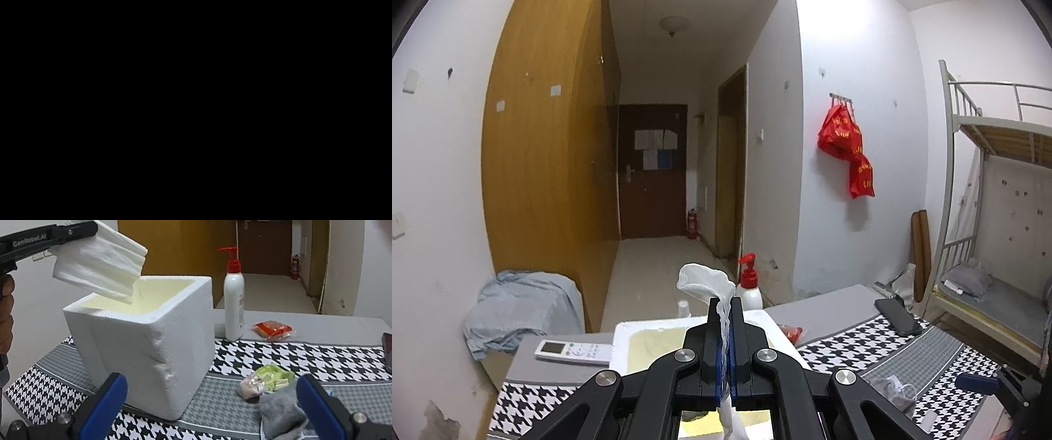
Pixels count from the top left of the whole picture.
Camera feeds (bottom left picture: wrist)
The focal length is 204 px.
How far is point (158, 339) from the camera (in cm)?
20.1
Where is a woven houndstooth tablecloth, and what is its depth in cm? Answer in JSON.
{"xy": [327, 356], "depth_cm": 36.7}
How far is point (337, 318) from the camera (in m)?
0.503
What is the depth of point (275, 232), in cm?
344.7
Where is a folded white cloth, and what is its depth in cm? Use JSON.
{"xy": [101, 262], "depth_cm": 21.1}
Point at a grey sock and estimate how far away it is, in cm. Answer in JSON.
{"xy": [281, 422], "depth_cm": 19.8}
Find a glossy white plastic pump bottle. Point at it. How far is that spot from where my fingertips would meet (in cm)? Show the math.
Where the fingertips would meet: at (212, 372), depth ≈ 12.9 cm
Glossy white plastic pump bottle: at (233, 302), depth ≈ 40.9 cm
Forward = object depth − fingertip depth = 40.9 − 12.9 = 28.0 cm
Right of the fingertips ≈ 4.4 cm
Down from the fingertips ≈ -6.4 cm
Straight-line distance = √(forward² + right² + down²) = √(28.0² + 4.4² + (-6.4)²) = 29.1 cm
